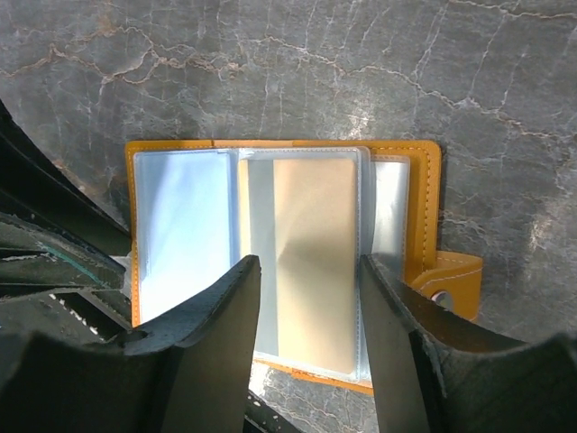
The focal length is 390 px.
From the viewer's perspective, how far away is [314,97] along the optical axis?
0.524 feet

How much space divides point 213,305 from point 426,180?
89 mm

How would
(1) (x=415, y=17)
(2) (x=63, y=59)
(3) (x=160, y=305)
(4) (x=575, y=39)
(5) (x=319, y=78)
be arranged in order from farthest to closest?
(2) (x=63, y=59)
(3) (x=160, y=305)
(5) (x=319, y=78)
(1) (x=415, y=17)
(4) (x=575, y=39)

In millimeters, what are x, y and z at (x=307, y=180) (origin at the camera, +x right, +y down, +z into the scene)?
(8, -14, 151)

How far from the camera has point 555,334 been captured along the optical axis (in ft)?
0.42

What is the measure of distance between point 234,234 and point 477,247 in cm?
10.0

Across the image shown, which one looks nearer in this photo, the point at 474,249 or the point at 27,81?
the point at 474,249

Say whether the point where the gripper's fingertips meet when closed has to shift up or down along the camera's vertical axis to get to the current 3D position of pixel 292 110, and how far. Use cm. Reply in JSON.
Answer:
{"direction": "up", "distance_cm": 6.3}

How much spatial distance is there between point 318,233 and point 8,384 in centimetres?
12.4

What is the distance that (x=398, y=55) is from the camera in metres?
0.14

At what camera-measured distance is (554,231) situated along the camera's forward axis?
12.4 centimetres

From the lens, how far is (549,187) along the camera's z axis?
124mm

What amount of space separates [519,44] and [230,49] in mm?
116

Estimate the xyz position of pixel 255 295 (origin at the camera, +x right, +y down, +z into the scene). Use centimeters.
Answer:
(-1.1, 2.6, 13.1)

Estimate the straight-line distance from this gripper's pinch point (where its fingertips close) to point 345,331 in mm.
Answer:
32

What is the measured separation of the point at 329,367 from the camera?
161mm

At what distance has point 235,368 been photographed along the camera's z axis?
0.10 metres

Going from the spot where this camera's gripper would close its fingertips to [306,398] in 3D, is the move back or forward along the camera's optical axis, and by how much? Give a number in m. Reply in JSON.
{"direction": "forward", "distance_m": 0.031}

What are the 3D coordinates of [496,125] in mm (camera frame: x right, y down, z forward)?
(72, -31, 129)

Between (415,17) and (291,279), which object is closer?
(415,17)

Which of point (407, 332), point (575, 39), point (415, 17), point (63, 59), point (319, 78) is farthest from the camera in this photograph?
point (63, 59)

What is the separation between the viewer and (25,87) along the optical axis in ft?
0.82

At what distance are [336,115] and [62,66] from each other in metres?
0.17

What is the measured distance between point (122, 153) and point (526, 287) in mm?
202

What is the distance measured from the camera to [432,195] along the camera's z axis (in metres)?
0.14

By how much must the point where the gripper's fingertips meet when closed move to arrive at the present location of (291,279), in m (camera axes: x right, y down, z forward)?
(-0.007, 0.008, 0.013)

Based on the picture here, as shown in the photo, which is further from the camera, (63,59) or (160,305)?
(63,59)
